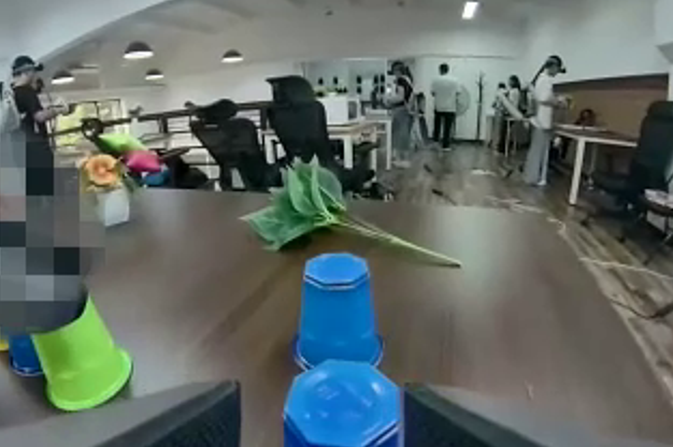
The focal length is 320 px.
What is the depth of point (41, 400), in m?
0.195
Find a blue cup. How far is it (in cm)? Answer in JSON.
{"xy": [334, 306], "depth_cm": 21.8}
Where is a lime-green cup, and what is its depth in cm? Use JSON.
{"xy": [87, 368], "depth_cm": 19.5}
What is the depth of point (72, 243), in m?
0.161
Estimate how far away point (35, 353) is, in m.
0.218
